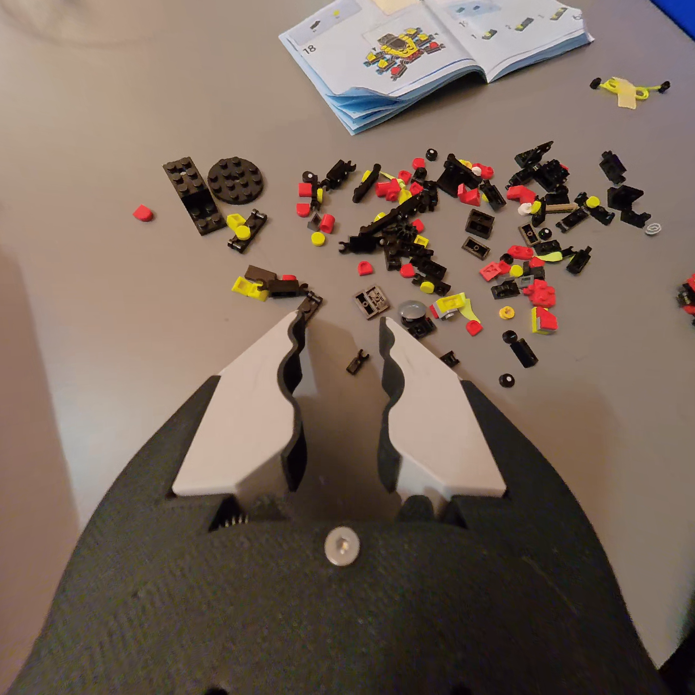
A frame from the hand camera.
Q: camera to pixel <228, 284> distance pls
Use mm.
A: 161
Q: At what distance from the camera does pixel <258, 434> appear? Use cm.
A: 7.5
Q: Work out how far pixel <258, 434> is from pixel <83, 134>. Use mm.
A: 225
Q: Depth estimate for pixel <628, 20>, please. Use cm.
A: 28.1
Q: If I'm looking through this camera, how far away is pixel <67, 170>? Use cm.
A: 16.7
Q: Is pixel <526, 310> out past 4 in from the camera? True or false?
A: True
